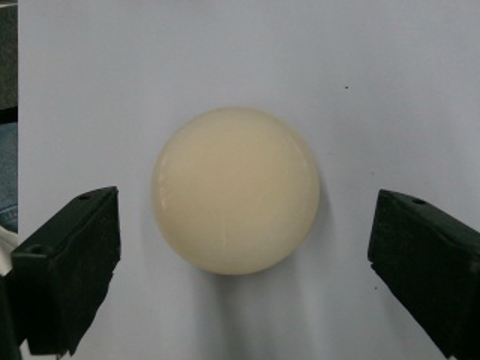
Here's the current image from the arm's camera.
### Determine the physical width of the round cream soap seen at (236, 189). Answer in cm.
Roughly 6.2 cm.

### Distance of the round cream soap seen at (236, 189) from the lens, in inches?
Roughly 4.6 in.

